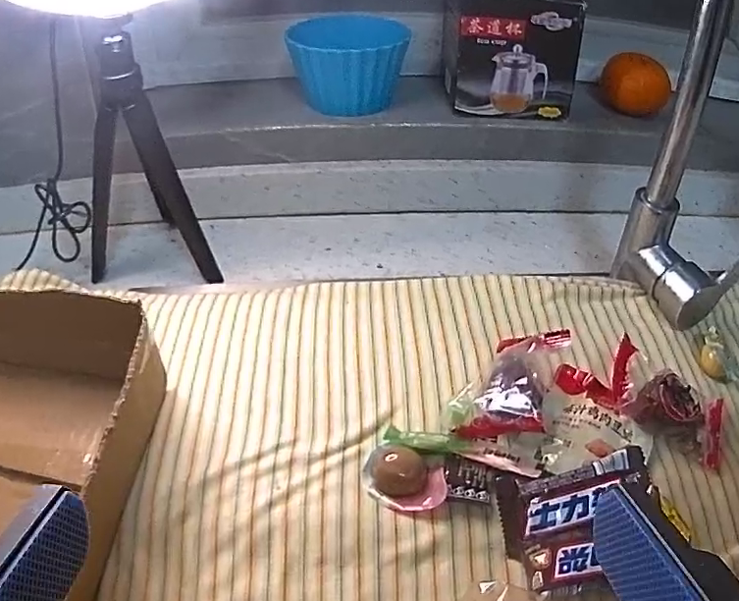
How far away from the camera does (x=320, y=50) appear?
1.518 feet

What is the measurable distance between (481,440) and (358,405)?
0.07 meters

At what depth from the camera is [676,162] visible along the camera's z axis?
1.198 ft

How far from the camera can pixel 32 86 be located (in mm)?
450

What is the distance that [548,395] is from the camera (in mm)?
352

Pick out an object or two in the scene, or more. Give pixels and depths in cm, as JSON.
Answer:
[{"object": "blue bowl", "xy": [347, 65], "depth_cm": 47.2}, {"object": "tea box", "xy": [512, 45], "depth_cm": 47.2}, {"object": "striped cloth", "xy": [277, 446], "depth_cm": 32.2}, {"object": "orange", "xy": [635, 84], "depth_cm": 51.1}, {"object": "tripod", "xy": [116, 74], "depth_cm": 36.8}]

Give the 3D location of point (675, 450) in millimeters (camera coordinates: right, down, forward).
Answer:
(184, 88, 320)

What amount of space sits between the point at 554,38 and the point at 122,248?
0.42 m

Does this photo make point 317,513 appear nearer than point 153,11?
Yes

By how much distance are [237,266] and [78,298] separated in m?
0.19

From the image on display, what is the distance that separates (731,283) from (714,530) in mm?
180

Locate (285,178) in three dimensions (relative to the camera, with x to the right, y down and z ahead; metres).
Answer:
(-0.074, -0.108, 0.521)

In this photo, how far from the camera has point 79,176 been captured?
51.4 cm

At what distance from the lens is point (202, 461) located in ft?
1.02

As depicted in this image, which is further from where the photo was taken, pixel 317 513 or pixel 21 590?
pixel 317 513

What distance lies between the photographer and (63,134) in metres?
0.48

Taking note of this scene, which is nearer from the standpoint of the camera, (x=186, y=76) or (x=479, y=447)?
(x=479, y=447)

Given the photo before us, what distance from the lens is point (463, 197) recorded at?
54.5cm
